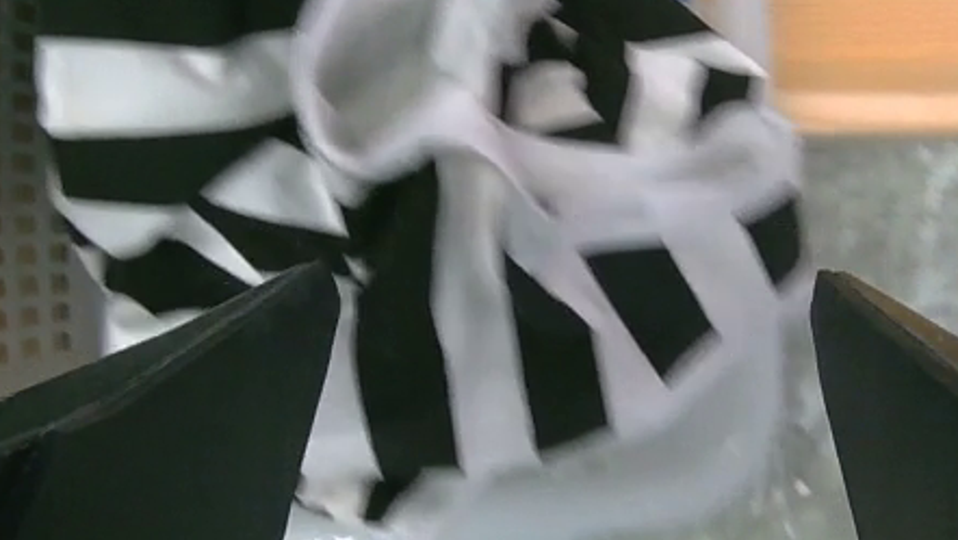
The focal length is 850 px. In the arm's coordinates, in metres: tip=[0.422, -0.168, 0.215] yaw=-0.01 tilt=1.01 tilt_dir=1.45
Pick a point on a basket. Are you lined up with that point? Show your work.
Basket: at (5, 298)
Spot straight below the gripper: (550, 286)
Offset right in the picture ≈ -0.162 m
Offset up in the picture ≈ -0.006 m
Picture right, in the arm's axes = (cos(yaw), sin(yaw)) = (cos(-0.01), sin(-0.01)) = (1.000, -0.010)
Picture up, in the arm's axes = (-sin(yaw), cos(yaw)) = (0.010, 1.000)
Move = offset right * picture right + offset up * picture up = -0.162 * (1.000, -0.010) + (-0.006) * (0.010, 1.000) = (-0.162, -0.004) m
New position = tip + move = (0.422, -0.168) + (-0.162, -0.004) = (0.260, -0.172) m
Length of the move = sqrt((-0.162)^2 + (-0.004)^2) = 0.162 m
Lined up (within 0.02 m)? 0.162 >= 0.02, so no
